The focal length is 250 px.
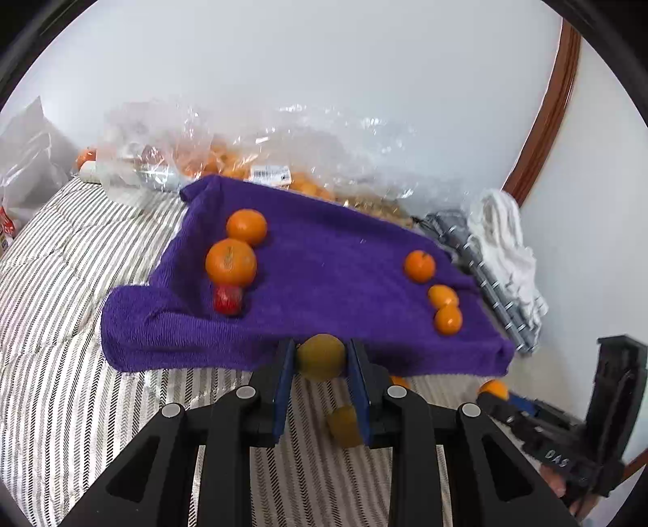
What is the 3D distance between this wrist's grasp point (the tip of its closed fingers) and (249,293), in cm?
8.5

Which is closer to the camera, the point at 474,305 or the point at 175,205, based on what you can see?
the point at 175,205

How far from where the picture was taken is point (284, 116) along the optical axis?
0.33 m

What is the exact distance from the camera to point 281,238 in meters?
0.26

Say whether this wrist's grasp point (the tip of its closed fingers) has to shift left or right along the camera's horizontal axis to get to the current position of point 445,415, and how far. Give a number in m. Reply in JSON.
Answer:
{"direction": "right", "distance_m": 0.042}

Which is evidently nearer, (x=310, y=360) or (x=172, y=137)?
(x=310, y=360)

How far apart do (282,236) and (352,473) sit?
23.0 cm

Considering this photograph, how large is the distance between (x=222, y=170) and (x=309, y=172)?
12.7 centimetres

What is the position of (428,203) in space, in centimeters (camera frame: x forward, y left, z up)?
(41.2, -19.8, 14.3)

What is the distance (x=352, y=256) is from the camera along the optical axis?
29.1 centimetres

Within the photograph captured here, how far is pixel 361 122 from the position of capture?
0.34 metres

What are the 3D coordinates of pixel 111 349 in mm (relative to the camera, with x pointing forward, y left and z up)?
(102, 120, -39)

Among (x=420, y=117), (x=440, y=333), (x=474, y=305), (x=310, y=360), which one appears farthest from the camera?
(x=420, y=117)

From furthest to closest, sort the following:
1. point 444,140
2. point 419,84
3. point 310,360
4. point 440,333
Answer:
point 444,140, point 419,84, point 440,333, point 310,360

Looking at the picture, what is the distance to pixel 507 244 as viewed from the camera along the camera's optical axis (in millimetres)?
351

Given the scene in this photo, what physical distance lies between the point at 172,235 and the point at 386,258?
256mm

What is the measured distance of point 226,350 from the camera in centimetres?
12.8

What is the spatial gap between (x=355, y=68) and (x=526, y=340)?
53.4 cm

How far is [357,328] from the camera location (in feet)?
0.68

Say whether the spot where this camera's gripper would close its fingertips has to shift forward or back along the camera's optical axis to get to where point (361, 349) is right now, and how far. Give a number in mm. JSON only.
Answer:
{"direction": "back", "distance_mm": 26}

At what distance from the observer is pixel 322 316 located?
7.96 inches

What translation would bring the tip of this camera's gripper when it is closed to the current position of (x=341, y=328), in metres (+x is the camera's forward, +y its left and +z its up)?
(0.070, -0.017, -0.003)

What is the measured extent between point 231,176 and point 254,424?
32.1 centimetres

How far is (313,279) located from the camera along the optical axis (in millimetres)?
233

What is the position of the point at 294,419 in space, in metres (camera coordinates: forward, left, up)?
(0.136, 0.016, -0.085)

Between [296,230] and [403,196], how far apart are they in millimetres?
188

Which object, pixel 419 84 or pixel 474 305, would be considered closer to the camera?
pixel 474 305
